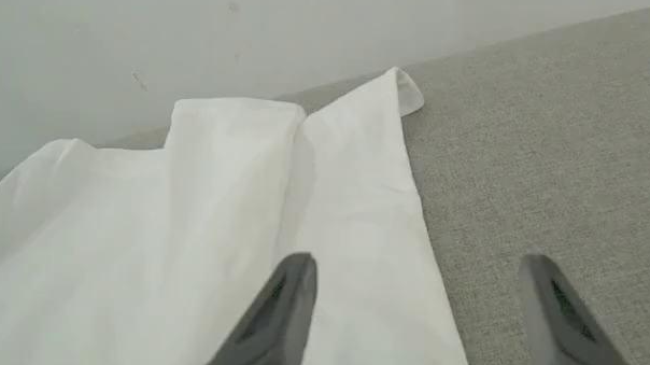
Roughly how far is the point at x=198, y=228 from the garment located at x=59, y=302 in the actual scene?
7.2 cm
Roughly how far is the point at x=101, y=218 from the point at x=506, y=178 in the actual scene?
22.5 cm
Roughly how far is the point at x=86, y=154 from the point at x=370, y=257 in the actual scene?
21.8 cm
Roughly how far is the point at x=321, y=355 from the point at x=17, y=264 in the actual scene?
19.6 cm
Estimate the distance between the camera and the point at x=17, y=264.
31.0 cm
